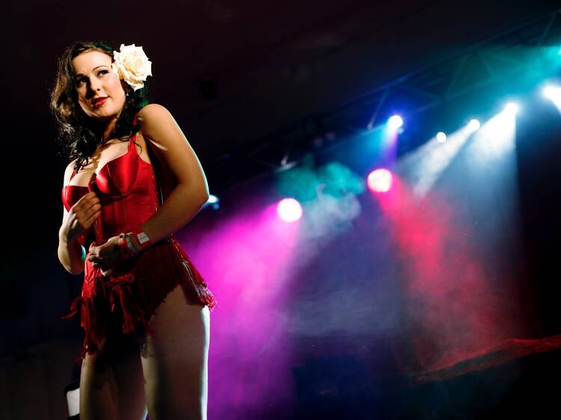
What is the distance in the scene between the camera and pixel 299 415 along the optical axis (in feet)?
15.0

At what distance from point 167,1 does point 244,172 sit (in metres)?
3.11

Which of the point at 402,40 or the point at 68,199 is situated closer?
the point at 68,199

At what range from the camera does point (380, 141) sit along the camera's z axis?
6664 mm

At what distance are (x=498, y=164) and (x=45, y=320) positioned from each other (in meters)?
6.37

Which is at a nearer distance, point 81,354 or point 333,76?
point 81,354

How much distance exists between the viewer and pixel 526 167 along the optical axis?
6004 millimetres

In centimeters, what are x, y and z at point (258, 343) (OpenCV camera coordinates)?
(-31, 186, 635)

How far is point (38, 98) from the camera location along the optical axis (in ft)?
14.9

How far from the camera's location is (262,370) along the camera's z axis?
6.08 m

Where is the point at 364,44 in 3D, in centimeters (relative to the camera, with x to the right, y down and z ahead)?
(94, -185, 509)

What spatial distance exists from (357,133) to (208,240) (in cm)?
300

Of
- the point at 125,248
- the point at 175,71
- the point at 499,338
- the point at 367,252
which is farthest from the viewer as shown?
the point at 367,252

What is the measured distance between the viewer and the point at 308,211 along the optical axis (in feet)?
23.2

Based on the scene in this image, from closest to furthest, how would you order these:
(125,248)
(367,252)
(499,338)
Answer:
(125,248) < (499,338) < (367,252)

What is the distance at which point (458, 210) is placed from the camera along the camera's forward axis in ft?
20.7

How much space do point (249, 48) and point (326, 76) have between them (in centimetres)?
120

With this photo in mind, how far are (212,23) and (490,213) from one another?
14.3 ft

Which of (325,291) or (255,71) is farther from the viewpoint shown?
(325,291)

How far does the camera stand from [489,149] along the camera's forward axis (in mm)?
6223

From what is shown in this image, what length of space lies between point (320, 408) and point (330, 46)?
3.82m

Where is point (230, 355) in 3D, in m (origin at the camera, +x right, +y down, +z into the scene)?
(-0.69, 2.01, 6.30)

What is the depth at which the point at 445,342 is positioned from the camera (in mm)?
5766
